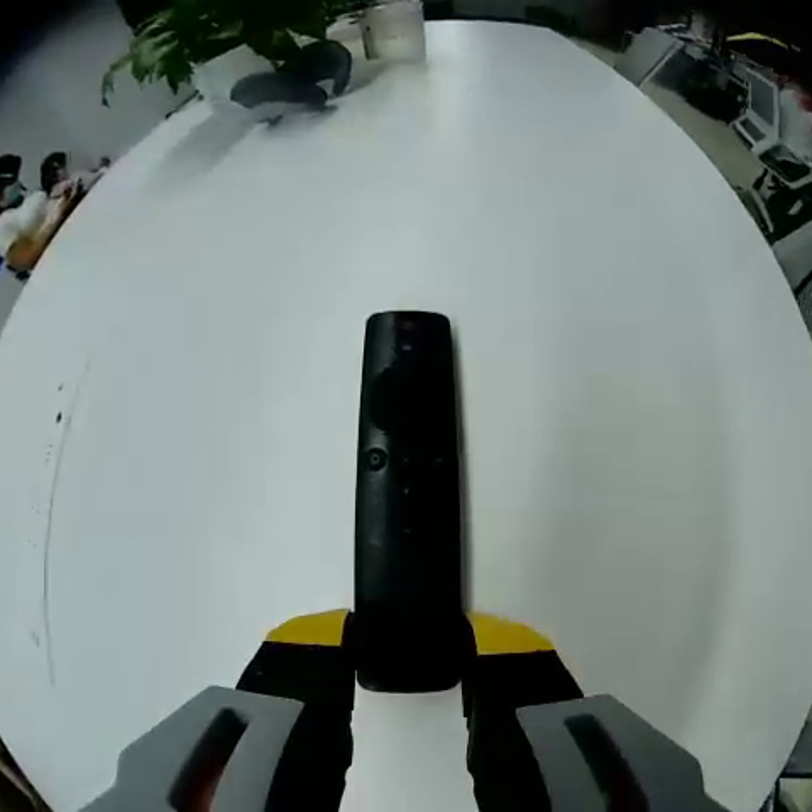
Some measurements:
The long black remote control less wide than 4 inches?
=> Yep.
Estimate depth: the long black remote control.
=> Approximately 4.1 inches.
